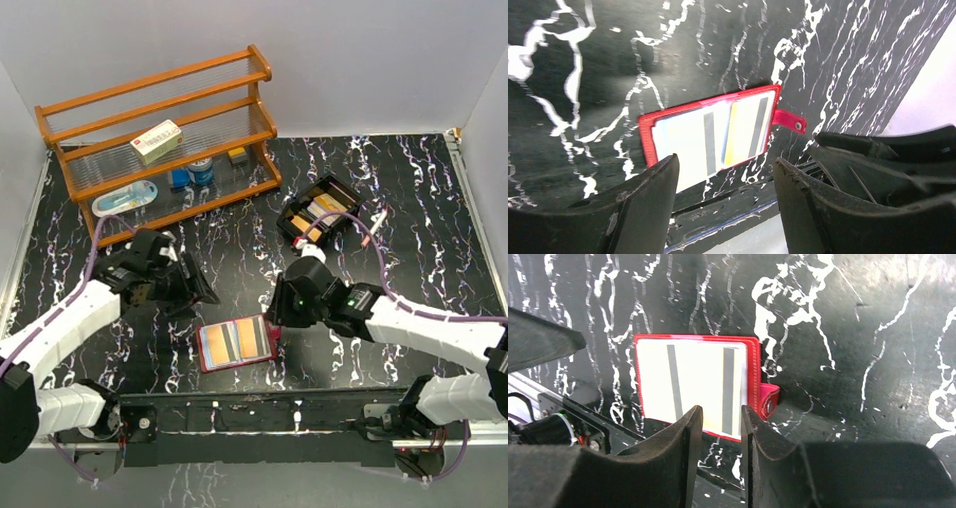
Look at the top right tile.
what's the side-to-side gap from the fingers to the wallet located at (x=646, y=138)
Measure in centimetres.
6.9 cm to the left

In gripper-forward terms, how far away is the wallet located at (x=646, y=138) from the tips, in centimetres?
about 4.0 cm

